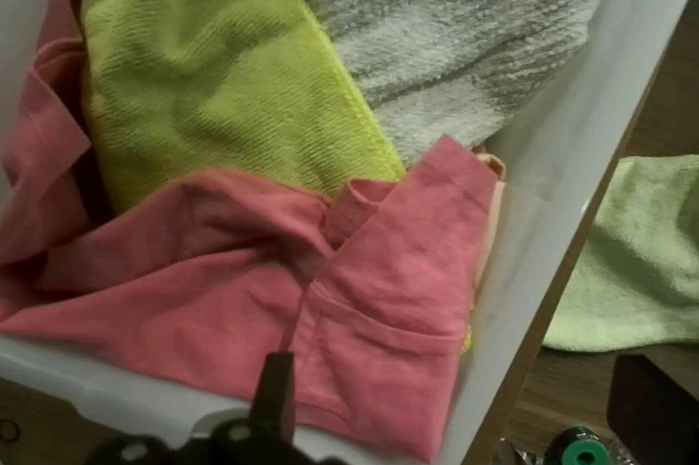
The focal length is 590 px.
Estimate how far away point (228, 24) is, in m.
0.233
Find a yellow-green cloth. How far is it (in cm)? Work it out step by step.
Location: (228, 105)
Opposite edges: (84, 108), (355, 84)
Apparent span = √((355 − 84)² + (108 − 84)²) = 272 px
True span ≈ 11.5 cm
Depth = focal length × true span ÷ apparent span = 590 × 11.5 ÷ 272 = 24.9 cm
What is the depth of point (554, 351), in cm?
62.0
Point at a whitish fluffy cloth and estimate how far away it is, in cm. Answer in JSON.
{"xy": [470, 64], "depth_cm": 25.4}
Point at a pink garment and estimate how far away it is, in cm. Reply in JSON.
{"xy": [204, 313], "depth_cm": 27.1}
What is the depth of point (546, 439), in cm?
64.9
